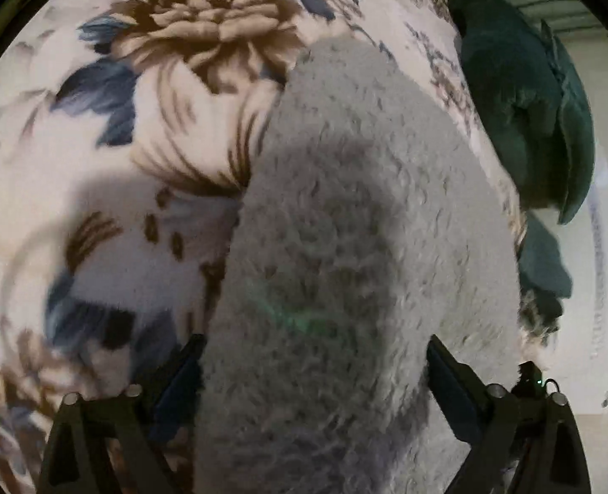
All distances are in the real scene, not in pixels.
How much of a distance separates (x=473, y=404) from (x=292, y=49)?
230 millimetres

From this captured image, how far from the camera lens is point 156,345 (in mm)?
101

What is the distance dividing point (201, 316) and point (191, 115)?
10.4 centimetres

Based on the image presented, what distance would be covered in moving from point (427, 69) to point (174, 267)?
424 mm

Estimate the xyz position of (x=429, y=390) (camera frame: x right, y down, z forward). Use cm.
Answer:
(5.4, 6.1, 8.9)

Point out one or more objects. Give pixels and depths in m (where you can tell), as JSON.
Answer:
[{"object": "dark green garment", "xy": [526, 102]}, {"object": "flowered blanket", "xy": [114, 186], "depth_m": 0.093}, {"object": "pants", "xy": [345, 245]}]

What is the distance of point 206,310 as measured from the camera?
11.6 centimetres

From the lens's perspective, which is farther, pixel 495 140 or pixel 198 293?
pixel 495 140

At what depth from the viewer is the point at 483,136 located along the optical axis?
1.347ft

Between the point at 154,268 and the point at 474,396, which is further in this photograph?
the point at 154,268

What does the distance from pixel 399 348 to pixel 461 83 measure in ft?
1.832

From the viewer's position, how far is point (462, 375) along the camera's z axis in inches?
2.84

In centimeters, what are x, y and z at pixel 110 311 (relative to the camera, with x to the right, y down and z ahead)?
(-8.7, 2.7, 8.9)

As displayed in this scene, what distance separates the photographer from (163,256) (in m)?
0.106

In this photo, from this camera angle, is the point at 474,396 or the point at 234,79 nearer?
the point at 474,396

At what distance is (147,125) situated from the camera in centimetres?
10.2

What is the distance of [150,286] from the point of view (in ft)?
0.333

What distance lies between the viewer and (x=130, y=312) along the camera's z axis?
0.095 metres
